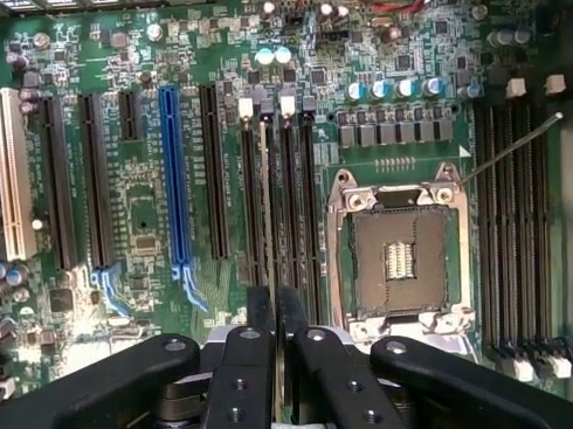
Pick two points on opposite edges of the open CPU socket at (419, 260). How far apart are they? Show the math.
True size ≈ 6.3 cm
Edge pixels: (354, 264), (469, 258)
Size in pixels = sqrt((469 - 354)^2 + (264 - 258)^2) = 115 px
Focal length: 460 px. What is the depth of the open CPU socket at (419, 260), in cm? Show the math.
Depth = focal length * true size / size in pixels = 460 * 6.3 / 115 = 25.2 cm
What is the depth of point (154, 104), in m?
0.24
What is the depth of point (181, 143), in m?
0.24
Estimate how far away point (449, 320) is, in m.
0.25
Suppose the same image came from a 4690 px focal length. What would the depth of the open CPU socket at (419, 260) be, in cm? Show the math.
Depth = focal length * true size / size in pixels = 4690 * 6.3 / 115 = 256.9 cm
